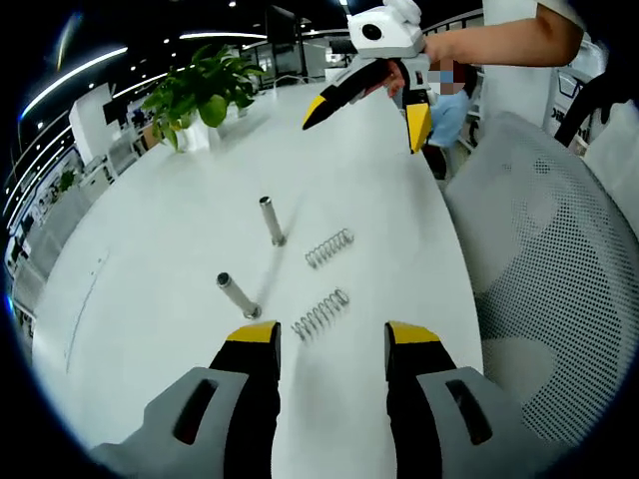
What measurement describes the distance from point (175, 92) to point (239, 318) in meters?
0.55

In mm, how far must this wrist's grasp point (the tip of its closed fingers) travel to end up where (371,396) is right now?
66

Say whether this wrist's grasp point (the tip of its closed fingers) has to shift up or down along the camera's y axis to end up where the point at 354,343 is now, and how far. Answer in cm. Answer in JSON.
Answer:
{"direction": "down", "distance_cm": 2.8}

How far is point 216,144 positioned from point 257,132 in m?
0.13

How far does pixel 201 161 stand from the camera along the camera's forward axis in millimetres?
436

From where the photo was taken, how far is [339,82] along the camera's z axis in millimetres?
208

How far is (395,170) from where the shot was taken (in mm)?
318

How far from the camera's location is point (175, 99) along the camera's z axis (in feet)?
1.13

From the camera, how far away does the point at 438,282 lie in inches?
6.95

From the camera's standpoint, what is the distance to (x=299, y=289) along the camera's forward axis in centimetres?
18.6

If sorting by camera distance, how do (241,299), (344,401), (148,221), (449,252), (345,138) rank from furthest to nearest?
(345,138)
(148,221)
(449,252)
(241,299)
(344,401)

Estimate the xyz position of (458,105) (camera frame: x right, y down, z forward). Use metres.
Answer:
(0.573, -0.558, 0.661)

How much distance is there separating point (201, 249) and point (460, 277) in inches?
11.62

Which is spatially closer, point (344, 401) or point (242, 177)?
point (344, 401)

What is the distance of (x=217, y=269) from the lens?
0.679 ft

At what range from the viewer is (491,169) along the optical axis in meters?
0.19

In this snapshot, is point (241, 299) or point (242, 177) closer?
point (241, 299)

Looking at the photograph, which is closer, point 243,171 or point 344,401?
point 344,401

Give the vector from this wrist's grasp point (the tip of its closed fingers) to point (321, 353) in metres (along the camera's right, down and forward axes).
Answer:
(-0.008, 0.035, 0.029)

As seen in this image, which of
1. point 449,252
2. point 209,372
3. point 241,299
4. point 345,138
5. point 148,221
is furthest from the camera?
point 345,138

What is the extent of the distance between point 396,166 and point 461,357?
295 mm

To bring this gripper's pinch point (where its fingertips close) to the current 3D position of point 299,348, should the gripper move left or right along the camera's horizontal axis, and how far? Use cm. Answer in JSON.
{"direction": "left", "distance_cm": 2.6}

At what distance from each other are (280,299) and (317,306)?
0.113ft

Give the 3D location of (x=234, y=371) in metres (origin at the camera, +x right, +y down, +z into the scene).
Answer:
(-0.036, 0.054, 0.064)

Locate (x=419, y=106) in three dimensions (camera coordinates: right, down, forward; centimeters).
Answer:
(8.3, -11.4, 15.1)

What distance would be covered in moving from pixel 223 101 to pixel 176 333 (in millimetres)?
519

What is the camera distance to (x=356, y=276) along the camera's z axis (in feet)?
0.63
